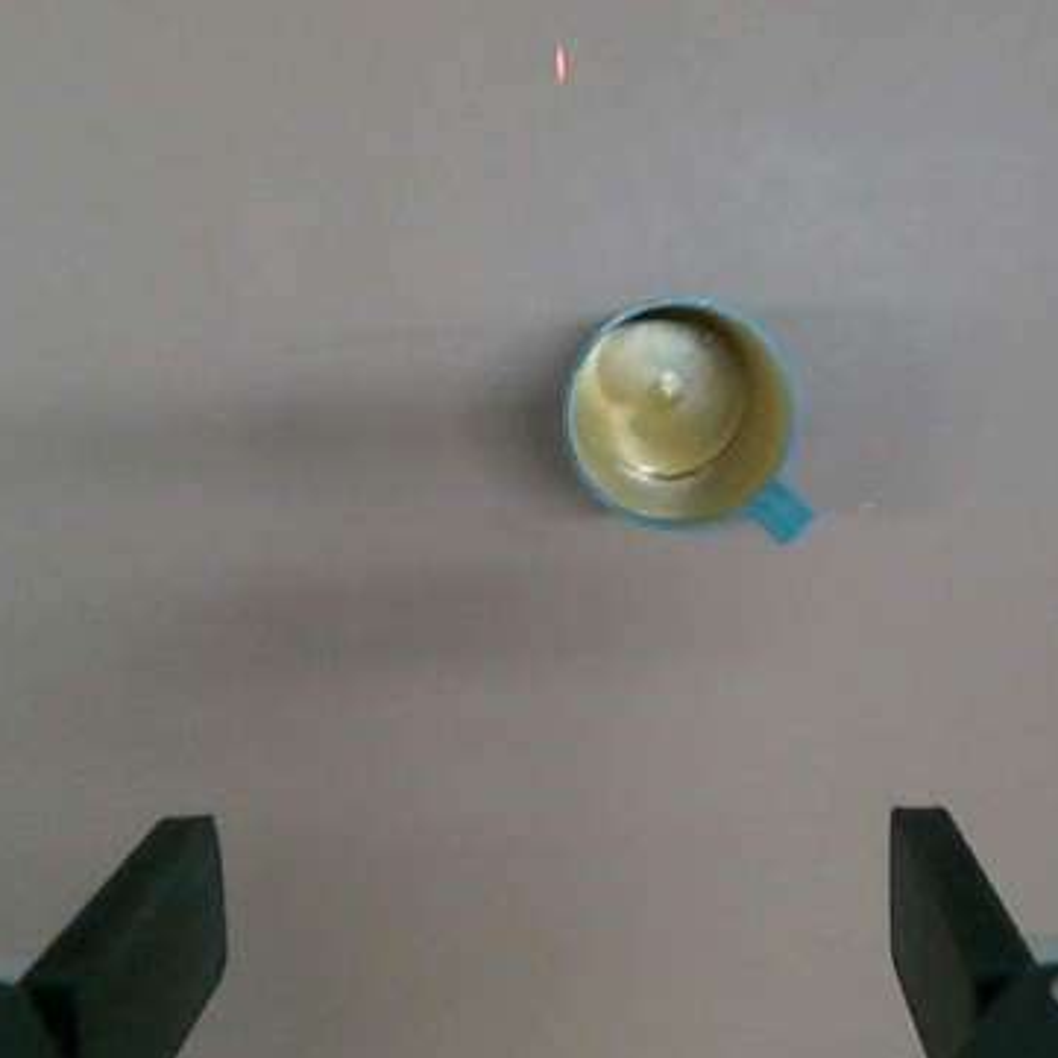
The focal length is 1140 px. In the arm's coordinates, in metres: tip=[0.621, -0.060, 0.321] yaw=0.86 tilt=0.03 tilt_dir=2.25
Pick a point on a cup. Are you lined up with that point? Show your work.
Cup: pixel (678, 391)
Spot straight below the gripper: (595, 491)
Offset right in the picture ~ 0.037 m
Offset up in the picture ~ 0.043 m
Picture right, in the arm's axes = (cos(yaw), sin(yaw)) = (cos(0.86), sin(0.86)) = (0.652, 0.758)
Picture up, in the arm's axes = (-sin(yaw), cos(yaw)) = (-0.758, 0.652)
Move = offset right * picture right + offset up * picture up = 0.037 * (0.652, 0.758) + 0.043 * (-0.758, 0.652) = (-0.008, 0.056) m
Goal = tip + move = (0.621, -0.060) + (-0.008, 0.056) = (0.613, -0.004) m
Distance to move = sqrt((-0.008)**2 + 0.056**2) = 0.057 m
Lined up (within 0.02 m)? 0.057 >= 0.02, so no
